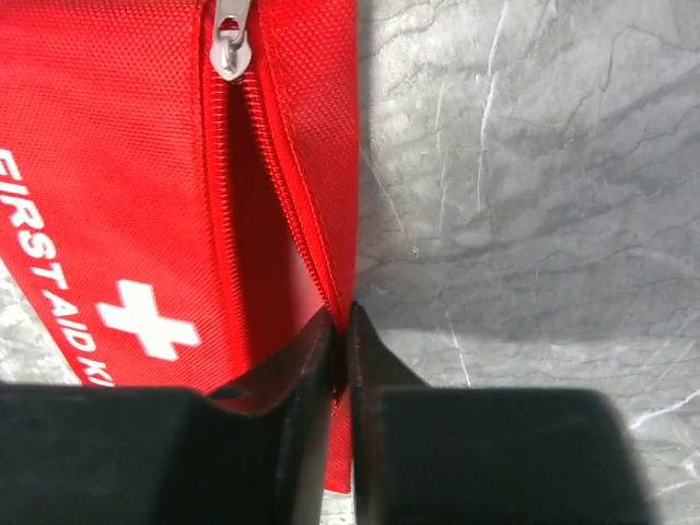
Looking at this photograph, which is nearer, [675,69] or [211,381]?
[675,69]

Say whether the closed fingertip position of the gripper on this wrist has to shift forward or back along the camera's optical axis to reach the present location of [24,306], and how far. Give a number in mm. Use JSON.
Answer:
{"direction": "forward", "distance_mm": 56}

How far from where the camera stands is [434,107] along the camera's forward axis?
109mm

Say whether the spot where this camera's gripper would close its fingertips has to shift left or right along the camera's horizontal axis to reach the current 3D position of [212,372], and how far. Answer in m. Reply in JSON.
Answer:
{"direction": "left", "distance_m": 0.044}

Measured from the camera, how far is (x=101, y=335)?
15.5cm

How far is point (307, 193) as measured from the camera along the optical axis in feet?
0.349

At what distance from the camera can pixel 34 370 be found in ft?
0.772

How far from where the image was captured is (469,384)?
0.157 meters

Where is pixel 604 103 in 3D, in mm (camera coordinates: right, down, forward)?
(57, -36, 99)

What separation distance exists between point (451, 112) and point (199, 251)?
0.077m

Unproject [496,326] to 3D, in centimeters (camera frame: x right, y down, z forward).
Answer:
(4.5, 2.2, 14.0)

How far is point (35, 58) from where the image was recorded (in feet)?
0.348

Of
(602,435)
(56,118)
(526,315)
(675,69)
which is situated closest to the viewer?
(602,435)

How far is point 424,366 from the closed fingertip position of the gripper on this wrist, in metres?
0.037

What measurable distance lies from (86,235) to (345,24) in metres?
0.099

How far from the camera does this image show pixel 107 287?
5.51 inches

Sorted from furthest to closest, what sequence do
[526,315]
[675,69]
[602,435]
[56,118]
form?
1. [526,315]
2. [56,118]
3. [675,69]
4. [602,435]

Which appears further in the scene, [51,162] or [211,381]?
[211,381]

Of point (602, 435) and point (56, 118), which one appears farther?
point (56, 118)

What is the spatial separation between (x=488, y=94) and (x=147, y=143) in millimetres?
86

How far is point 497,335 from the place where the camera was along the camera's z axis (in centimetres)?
14.2

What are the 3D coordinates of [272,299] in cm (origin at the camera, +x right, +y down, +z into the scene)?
(-2.6, 1.2, 13.1)

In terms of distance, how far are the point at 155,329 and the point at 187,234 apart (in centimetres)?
4.4

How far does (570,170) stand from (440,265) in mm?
45

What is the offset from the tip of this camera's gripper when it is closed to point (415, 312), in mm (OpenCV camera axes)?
(25, -1, -3)

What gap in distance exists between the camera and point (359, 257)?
13.9 centimetres

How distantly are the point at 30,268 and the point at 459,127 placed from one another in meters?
0.148
